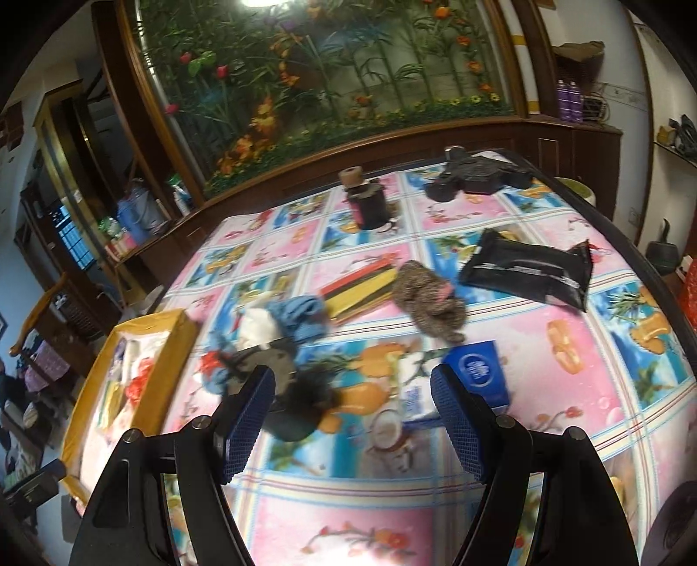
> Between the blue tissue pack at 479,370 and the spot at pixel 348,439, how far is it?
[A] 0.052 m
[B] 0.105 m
B
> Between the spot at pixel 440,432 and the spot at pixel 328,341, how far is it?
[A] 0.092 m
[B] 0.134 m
B
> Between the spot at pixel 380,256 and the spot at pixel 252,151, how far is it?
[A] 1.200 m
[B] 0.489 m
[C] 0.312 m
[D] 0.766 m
A
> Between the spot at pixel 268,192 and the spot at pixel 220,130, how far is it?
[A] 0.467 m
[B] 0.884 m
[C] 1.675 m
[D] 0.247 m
A
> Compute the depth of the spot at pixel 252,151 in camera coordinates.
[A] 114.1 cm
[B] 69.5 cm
A
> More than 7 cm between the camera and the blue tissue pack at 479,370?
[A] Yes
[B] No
A
